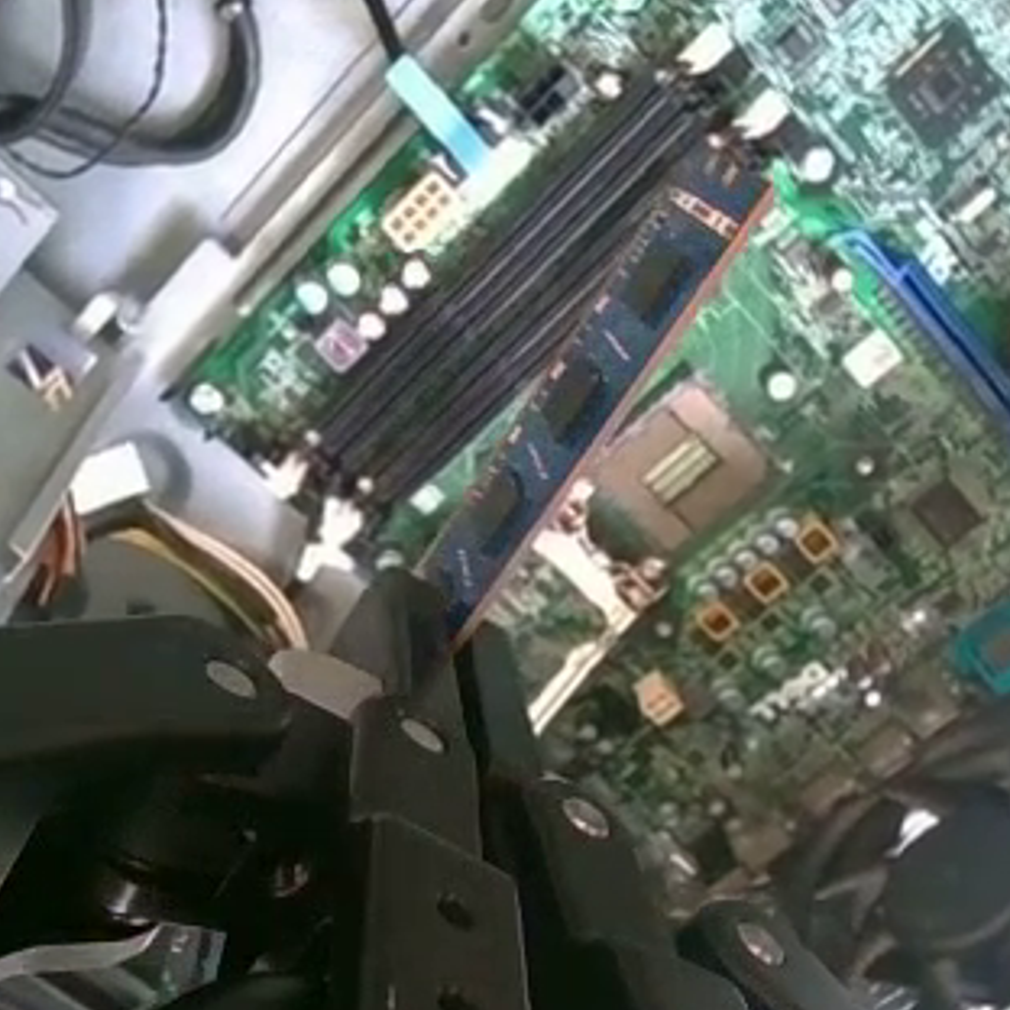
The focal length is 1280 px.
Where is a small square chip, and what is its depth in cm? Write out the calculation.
Location: (943, 85)
Edge pixels: (916, 48), (970, 120)
Size in the image = √((970 − 916)² + (120 − 48)²) = 90 px
True size ≈ 2.3 cm
Distance from the camera = focal length × true size ÷ size in the image = 1280 × 2.3 ÷ 90 = 32.7 cm
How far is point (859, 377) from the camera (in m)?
0.356
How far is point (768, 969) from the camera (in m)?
0.111
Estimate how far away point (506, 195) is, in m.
0.329
